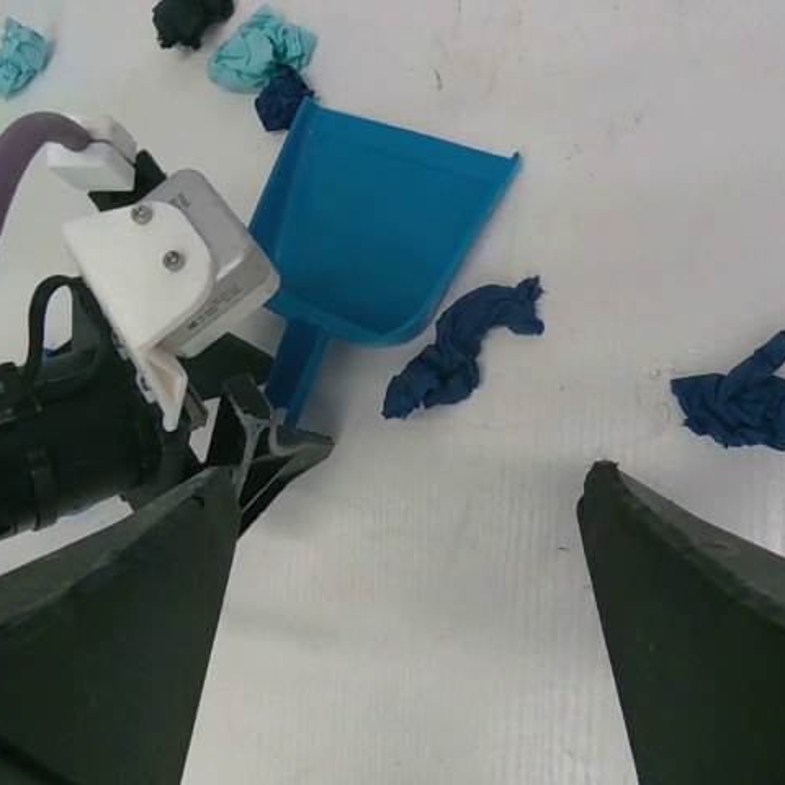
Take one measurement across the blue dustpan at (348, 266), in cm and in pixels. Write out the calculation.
Actual size ≈ 15.5 cm
Edge pixels: (284, 407), (411, 131)
Size in pixels = √((411 − 284)² + (407 − 131)²) = 304 px
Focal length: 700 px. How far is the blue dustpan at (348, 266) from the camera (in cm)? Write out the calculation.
Distance = focal length × actual size / size in pixels = 700 × 15.5 / 304 = 35.7 cm
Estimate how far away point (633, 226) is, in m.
0.312
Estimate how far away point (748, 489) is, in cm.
27.9
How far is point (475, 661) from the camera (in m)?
0.313
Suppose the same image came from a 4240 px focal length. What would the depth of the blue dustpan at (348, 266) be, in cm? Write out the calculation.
Distance = focal length × actual size / size in pixels = 4240 × 15.5 / 304 = 216.2 cm
